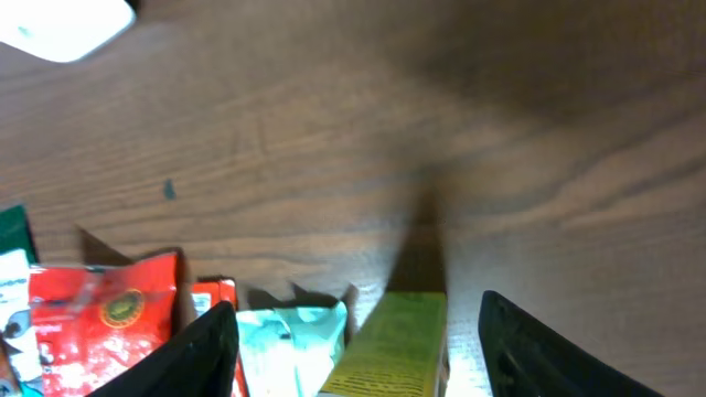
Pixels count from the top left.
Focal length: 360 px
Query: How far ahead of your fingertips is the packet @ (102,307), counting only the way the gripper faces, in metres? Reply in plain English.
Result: Counting only the direction the gripper points, the packet @ (102,307) is ahead of the jaw tips by 0.122 metres.
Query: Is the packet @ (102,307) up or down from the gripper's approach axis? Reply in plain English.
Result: In the end effector's frame, pointing straight at the packet @ (102,307) requires the gripper to move down.
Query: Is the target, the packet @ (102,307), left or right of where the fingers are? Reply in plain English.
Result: Horizontally, the packet @ (102,307) is offset from the gripper to the left.
